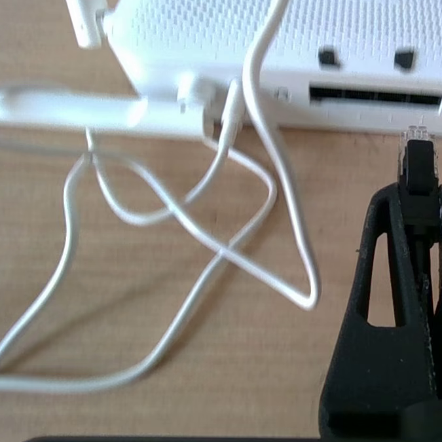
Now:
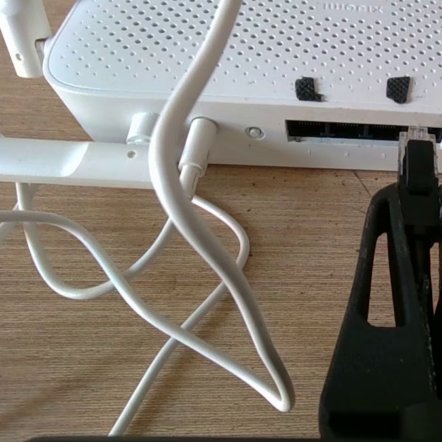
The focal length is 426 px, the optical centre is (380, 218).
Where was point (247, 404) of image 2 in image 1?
[278, 312]
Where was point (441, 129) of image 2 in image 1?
[439, 98]
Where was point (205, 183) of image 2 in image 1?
[240, 136]
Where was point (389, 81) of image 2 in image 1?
[396, 55]
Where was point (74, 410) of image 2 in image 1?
[140, 312]
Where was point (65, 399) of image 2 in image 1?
[132, 303]
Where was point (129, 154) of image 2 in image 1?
[182, 111]
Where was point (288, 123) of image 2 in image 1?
[311, 88]
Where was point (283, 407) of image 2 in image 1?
[310, 304]
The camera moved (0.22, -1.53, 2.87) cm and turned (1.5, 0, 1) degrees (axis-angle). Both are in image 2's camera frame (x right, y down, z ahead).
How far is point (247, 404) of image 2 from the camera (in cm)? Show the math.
Match in image 1: (278, 312)
Lens distortion: small
With the camera's turn undone = (278, 312) rotated by (-1.5, 0, -1) degrees = (279, 326)
Shift in y = 326 - 404 = -78 px
Pixels from centre = 326 - 218 = 108 px
Depth = (focal length · move down - pixels from centre · move ahead) / shift = (426 · (-1.53) - 108 · 2.87) / (-78) = (-651.78 - 309.96) / (-78) = -961.74 / (-78) = 12.3 cm
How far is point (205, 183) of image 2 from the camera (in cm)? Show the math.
Match in image 1: (240, 136)
Lens distortion: small
With the camera's turn undone = (240, 136) rotated by (-1.5, 0, -1) degrees = (239, 150)
Shift in x = 239 - 205 = 34 px
Pixels from centre = 239 - 380 = -141 px
Depth = (focal length · move right - pixels from centre · move ahead) / shift = (426 · 0.22 - (-141) · 2.87) / 34 = (93.72 - (-404.67)) / 34 = 498.39 / 34 = 14.7 cm
